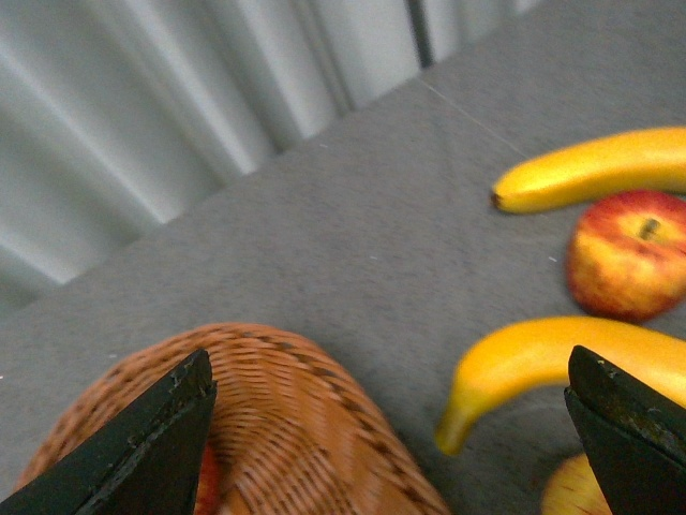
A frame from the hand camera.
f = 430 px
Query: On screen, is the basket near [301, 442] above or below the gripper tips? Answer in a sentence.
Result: The basket near [301, 442] appears below the gripper tips in the picture.
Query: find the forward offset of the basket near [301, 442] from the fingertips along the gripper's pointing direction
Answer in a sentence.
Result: For the fingertips to be even with the basket near [301, 442], the arm must advance 0.098 m.
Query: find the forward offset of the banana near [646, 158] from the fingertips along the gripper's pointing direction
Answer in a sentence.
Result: For the fingertips to be even with the banana near [646, 158], the arm must advance 0.201 m.
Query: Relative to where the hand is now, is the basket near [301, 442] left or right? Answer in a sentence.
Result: To bring the tool in line with the basket near [301, 442], nudge it left.
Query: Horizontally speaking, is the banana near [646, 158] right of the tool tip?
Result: Yes
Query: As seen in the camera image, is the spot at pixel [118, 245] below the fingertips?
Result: No.
